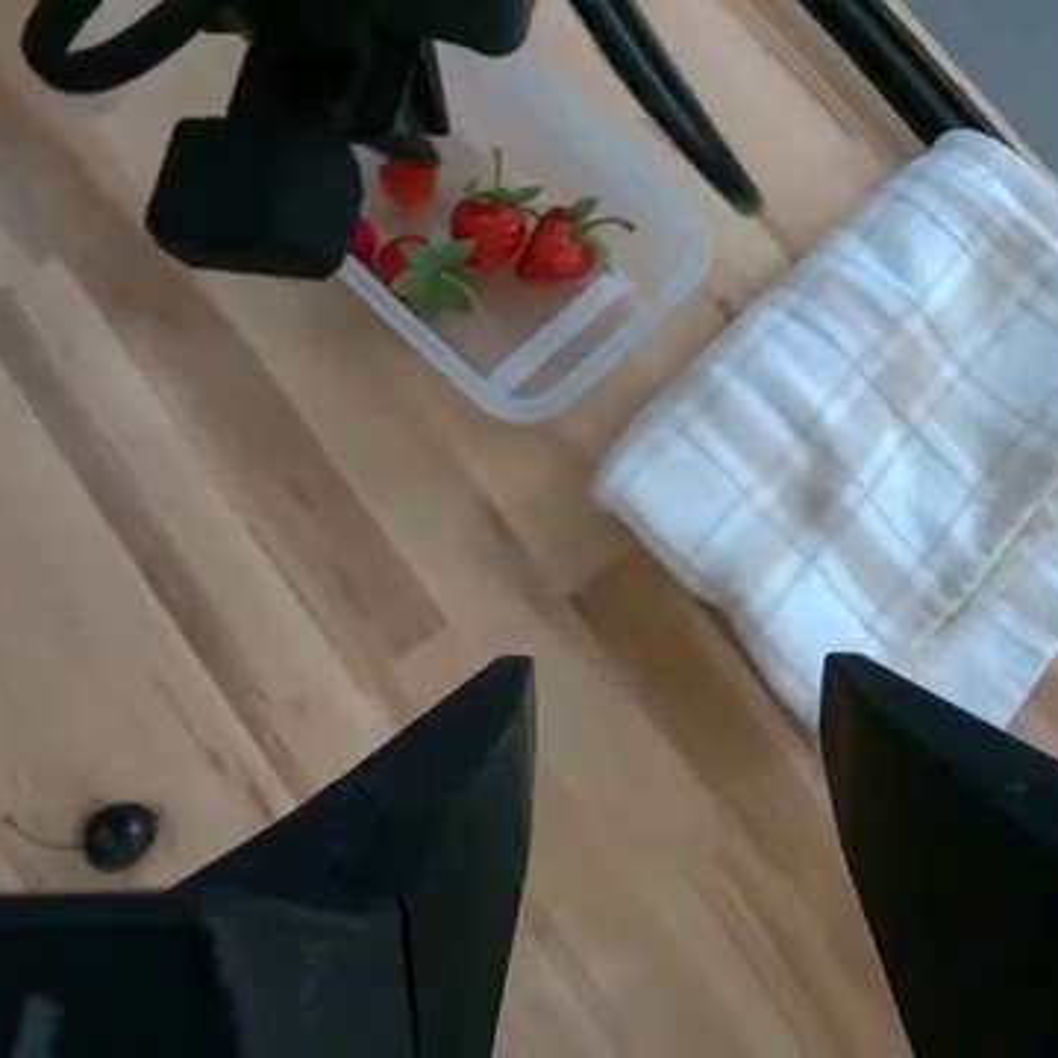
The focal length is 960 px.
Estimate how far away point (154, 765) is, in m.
0.367
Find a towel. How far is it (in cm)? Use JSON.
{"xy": [906, 474], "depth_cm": 39.7}
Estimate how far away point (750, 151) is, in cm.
45.5
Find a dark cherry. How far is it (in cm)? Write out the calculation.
Pixel: (121, 824)
Opposite edges: (80, 837), (157, 837)
Span in pixels = 157 - 80 = 77 px
Real span ~ 2.6 cm
Distance from the camera = focal length * real span / span in pixels = 960 * 2.6 / 77 = 32.4 cm
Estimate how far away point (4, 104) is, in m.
0.422
